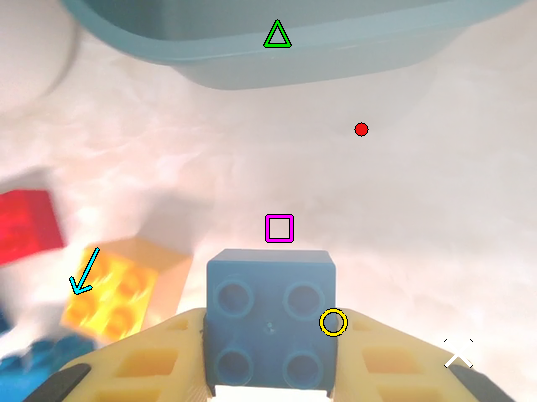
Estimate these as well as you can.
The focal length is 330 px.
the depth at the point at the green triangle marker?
around 0.088 m
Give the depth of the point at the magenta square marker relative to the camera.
around 0.155 m
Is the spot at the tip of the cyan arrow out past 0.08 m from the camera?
yes
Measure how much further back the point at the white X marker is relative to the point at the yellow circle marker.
around 0.069 m
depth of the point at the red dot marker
around 0.150 m
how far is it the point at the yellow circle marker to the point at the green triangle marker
around 0.075 m
